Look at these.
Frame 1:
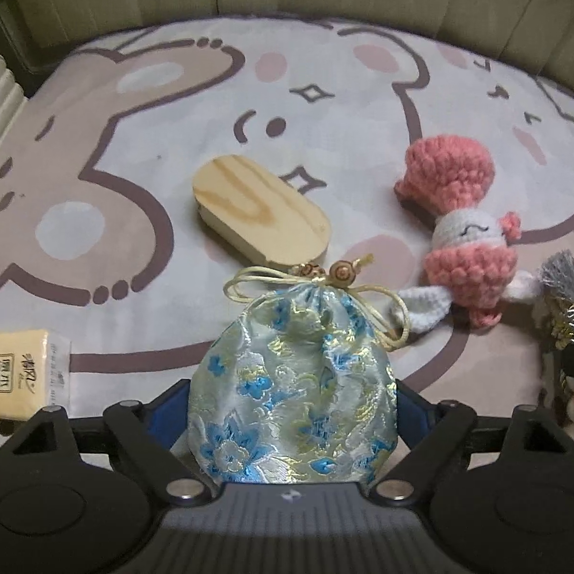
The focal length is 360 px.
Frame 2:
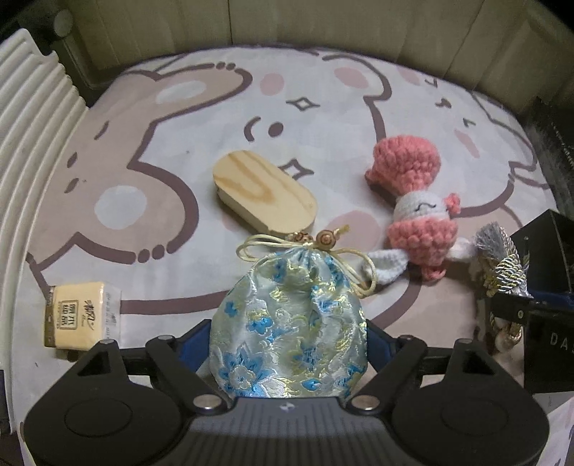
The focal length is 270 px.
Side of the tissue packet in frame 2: left.
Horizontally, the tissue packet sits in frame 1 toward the left.
